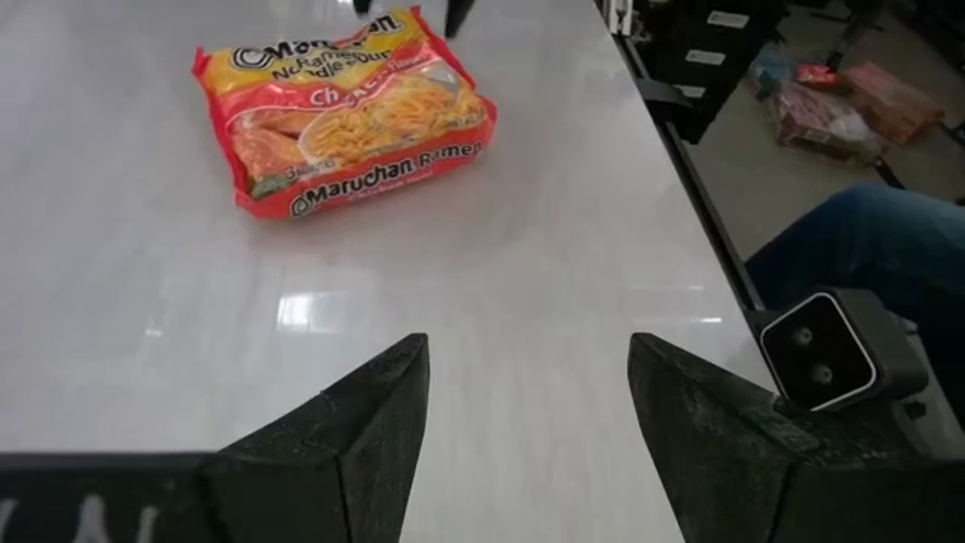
Q: Report the distance the orange-red Maruchan noodle packet at <353, 115> lies ahead of the fingertips along the gripper's heading.
A: About 148 mm.
Q: Quick one: is the orange-red Maruchan noodle packet at <353, 115> leftward of the tool tip?
A: Yes.
